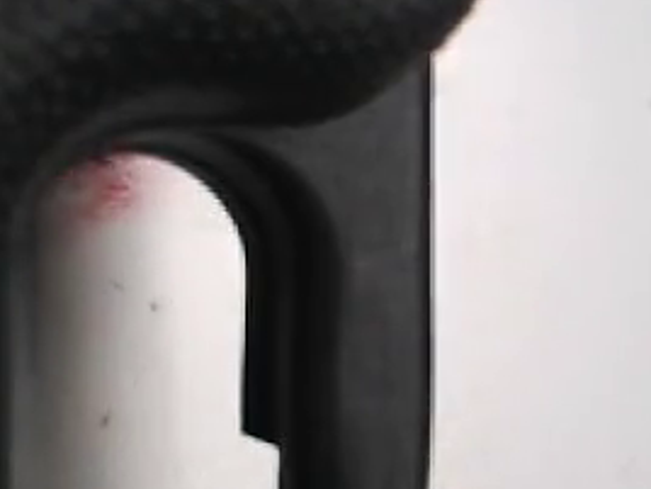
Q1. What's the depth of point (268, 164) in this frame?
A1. 10.6cm

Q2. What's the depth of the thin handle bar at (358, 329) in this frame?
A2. 10.6cm

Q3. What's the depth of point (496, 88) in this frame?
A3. 18.3cm

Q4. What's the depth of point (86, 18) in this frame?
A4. 8.0cm

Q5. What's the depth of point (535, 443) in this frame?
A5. 18.7cm

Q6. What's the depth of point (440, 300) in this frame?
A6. 17.8cm

